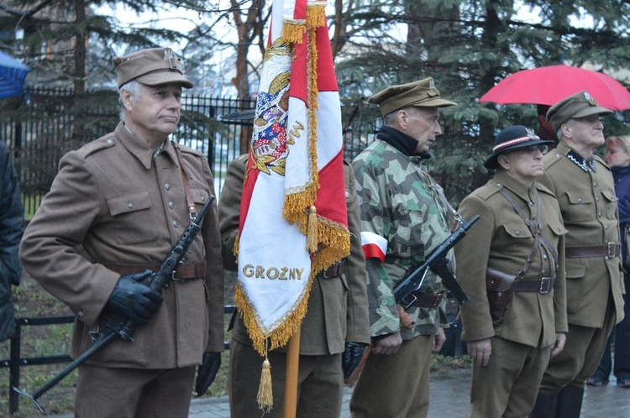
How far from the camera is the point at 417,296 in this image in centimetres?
486

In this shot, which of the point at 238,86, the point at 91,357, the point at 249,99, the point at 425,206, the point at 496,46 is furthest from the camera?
the point at 238,86

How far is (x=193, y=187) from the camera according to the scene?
13.5 ft

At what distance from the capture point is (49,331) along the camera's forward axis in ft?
29.7

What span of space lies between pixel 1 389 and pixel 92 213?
3862 millimetres

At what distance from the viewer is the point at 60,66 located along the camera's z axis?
39.0ft

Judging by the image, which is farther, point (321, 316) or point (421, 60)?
point (421, 60)

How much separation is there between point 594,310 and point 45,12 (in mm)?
8854

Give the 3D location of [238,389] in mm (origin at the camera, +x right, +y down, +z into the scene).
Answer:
(-376, 896, 4348)

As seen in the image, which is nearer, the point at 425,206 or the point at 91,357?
the point at 91,357

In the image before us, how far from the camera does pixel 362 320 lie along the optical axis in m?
4.43

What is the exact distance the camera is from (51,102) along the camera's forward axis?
11344 millimetres

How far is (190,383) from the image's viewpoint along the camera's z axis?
13.3ft

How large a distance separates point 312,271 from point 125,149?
3.50 ft

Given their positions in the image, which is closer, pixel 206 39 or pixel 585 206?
pixel 585 206

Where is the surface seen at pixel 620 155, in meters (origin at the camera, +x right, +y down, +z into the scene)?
(2.82, -0.49, 8.11)

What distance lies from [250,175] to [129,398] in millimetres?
1190

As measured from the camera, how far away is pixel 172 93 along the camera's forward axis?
395 centimetres

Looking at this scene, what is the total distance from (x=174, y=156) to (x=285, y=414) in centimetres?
130

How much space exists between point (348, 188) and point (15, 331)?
2732mm

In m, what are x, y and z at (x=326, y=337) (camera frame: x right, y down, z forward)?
(0.05, 0.62, 4.25)

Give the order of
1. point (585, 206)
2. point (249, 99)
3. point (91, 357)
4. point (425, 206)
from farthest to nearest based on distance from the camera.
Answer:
1. point (249, 99)
2. point (585, 206)
3. point (425, 206)
4. point (91, 357)

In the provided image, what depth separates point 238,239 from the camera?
14.1 ft
